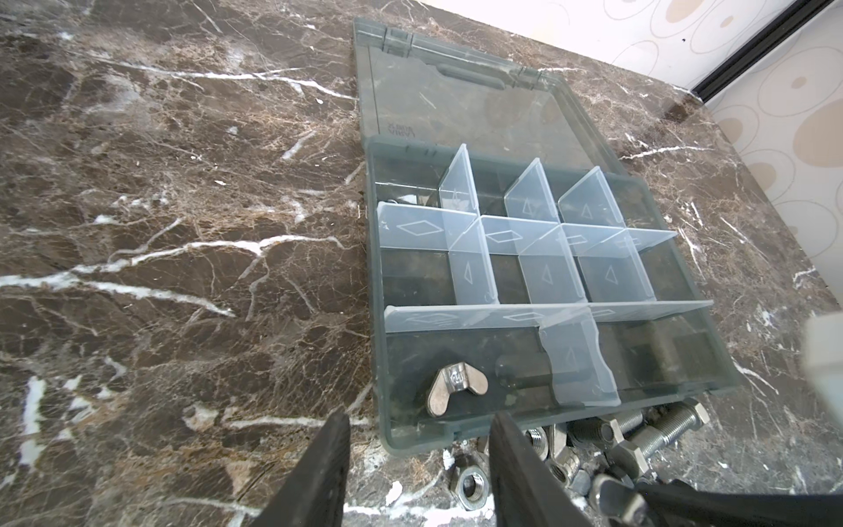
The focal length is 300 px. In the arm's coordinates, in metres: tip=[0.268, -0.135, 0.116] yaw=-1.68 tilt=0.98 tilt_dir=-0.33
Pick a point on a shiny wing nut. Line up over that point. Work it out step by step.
Shiny wing nut: pixel (458, 377)
Going straight down, the gripper lands at: (376, 432)
Error right in the image ≈ 0.059 m
Error up in the image ≈ 0.030 m
Image right, in the arm's axes = (cos(yaw), sin(yaw)) = (cos(-1.68), sin(-1.68)) = (-0.109, -0.994)
Image up, in the arm's axes = (-sin(yaw), cos(yaw)) = (0.994, -0.109)
Move = error right × image right + error up × image up = 0.059 × (-0.109, -0.994) + 0.030 × (0.994, -0.109) = (0.023, -0.062) m
Target = tip + move = (0.268, -0.135) + (0.023, -0.062) = (0.291, -0.197) m
Distance to move = √(0.023² + (-0.062)²) = 0.066 m
Lined up already (within 0.02 m)? 0.066 ≥ 0.02, so no
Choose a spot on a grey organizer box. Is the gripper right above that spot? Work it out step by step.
Grey organizer box: pixel (510, 284)
Going straight down, the gripper lands at: (376, 432)
Error right in the image ≈ 0.125 m
Error up in the image ≈ 0.109 m
Image right, in the arm's axes = (cos(yaw), sin(yaw)) = (cos(-1.68), sin(-1.68)) = (-0.109, -0.994)
Image up, in the arm's axes = (-sin(yaw), cos(yaw)) = (0.994, -0.109)
Move = error right × image right + error up × image up = 0.125 × (-0.109, -0.994) + 0.109 × (0.994, -0.109) = (0.095, -0.136) m
Target = tip + move = (0.268, -0.135) + (0.095, -0.136) = (0.363, -0.271) m
Distance to move = √(0.095² + (-0.136)²) = 0.166 m
Lined up (within 0.02 m)? 0.166 ≥ 0.02, so no
